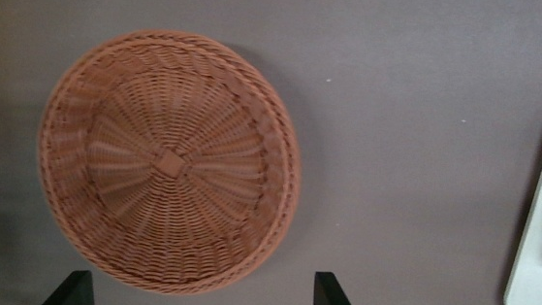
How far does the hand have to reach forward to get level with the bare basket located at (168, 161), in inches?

The bare basket located at (168, 161) is 11.2 inches ahead.

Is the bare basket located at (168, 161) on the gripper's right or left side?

It's left for the bare basket located at (168, 161).

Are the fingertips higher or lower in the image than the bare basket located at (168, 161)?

The fingertips are lower in the image.

